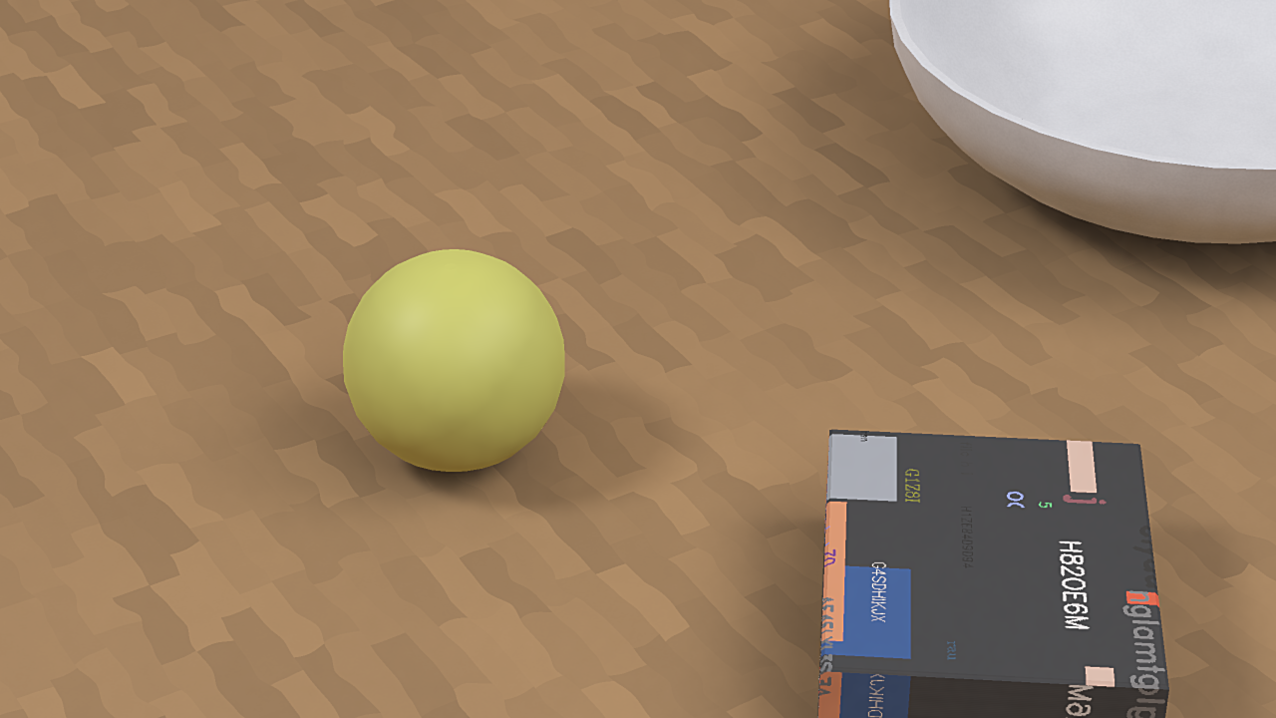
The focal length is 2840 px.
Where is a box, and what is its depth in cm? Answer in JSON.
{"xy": [988, 579], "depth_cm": 65.3}
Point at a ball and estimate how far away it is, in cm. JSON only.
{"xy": [454, 360], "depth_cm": 69.8}
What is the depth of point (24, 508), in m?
0.722
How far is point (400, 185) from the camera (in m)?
0.855
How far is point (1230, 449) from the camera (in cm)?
74.4
